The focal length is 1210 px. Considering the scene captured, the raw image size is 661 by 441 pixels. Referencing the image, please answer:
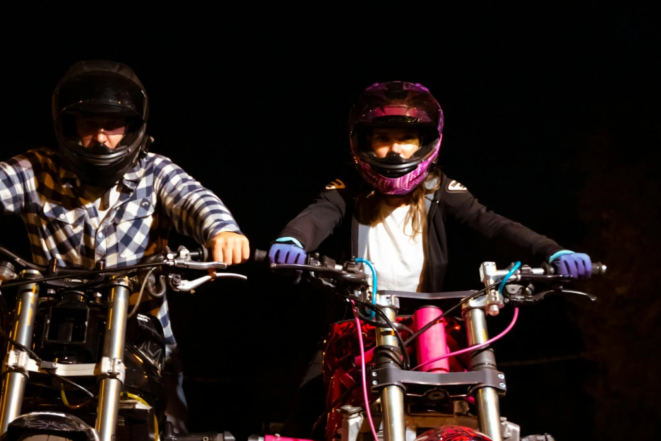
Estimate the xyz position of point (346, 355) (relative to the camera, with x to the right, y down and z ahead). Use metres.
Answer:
(0.06, 0.50, 4.47)

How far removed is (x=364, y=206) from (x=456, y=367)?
3.49 feet

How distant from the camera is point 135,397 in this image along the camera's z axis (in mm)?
4067

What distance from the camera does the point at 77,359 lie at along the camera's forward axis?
157 inches

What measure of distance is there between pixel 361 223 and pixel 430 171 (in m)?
0.36

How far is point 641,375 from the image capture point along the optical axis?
27.3m

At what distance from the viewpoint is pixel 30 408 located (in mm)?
3965

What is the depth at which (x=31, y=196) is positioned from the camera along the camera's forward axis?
4.77m

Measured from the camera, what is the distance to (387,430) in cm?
390

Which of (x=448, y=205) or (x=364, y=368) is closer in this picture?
(x=364, y=368)

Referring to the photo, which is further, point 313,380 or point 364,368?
point 313,380

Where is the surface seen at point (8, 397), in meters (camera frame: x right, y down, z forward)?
(-1.02, 0.56, 3.74)

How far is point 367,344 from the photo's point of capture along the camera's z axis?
4325mm

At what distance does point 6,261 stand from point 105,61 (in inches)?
41.6

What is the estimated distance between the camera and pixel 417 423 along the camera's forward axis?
4.18 meters

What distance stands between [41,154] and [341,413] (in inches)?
66.8

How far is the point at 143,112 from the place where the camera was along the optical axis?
186 inches

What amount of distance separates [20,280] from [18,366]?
1.01ft

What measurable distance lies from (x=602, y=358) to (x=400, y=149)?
23.9m

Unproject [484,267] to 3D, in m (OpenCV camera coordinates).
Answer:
(0.54, 0.17, 4.37)
